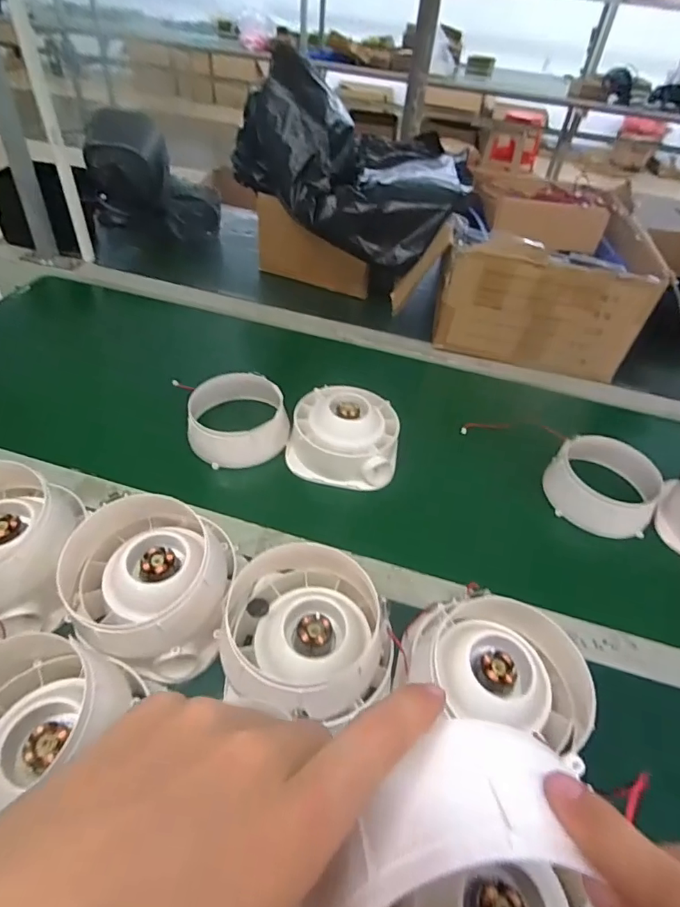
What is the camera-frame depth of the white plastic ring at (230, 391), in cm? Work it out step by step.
Edges: (187, 422), (290, 422)
Real size parallel to the image plane ≈ 12.7 cm
Size in the image = 290 - 187 = 103 px
Focal length ≈ 490 px
Depth = focal length × real size / size in the image = 490 × 12.7 / 103 = 60.4 cm
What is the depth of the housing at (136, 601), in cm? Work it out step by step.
Edges: (150, 493), (150, 681)
Real size parallel to the image plane ≈ 16.1 cm
Size in the image = 681 - 493 = 188 px
Depth = focal length × real size / size in the image = 490 × 16.1 / 188 = 42.0 cm
